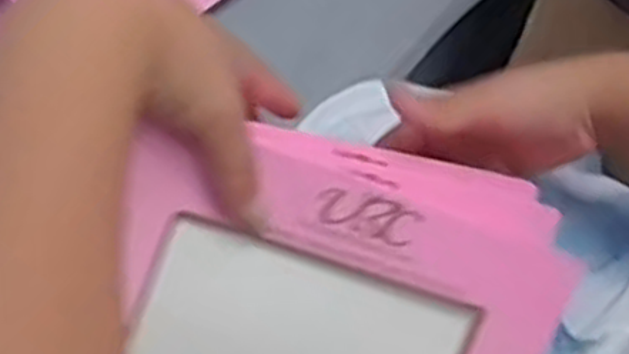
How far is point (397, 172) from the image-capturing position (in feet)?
1.55

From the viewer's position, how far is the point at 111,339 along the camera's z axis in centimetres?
32.9

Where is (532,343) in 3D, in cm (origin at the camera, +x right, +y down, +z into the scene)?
(11.7, 8.9, 50.8)

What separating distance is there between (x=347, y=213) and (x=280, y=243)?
0.104 ft

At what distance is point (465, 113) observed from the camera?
47.5 centimetres

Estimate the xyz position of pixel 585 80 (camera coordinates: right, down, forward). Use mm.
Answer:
(133, -48, 469)

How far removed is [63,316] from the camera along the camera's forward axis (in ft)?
1.06

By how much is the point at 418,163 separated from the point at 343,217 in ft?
0.25

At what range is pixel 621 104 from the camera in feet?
1.54

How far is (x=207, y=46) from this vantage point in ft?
1.22

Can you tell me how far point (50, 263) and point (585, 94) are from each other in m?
0.27

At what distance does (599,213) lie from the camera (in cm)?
57.5

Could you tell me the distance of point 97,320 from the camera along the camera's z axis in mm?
329

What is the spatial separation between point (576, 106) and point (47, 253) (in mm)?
269

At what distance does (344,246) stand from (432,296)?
54mm

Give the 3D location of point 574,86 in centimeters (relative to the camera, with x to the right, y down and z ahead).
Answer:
(12.8, -4.5, 47.0)

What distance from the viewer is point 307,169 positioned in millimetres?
415
